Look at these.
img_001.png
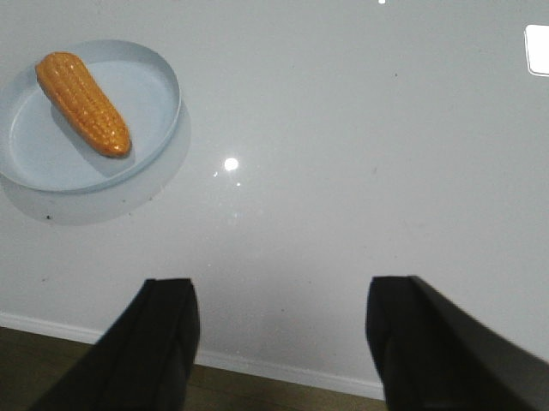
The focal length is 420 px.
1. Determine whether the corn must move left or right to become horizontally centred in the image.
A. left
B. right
B
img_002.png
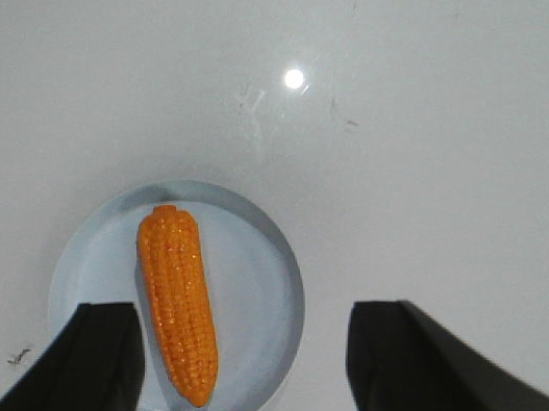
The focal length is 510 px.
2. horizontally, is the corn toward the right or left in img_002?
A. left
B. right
A
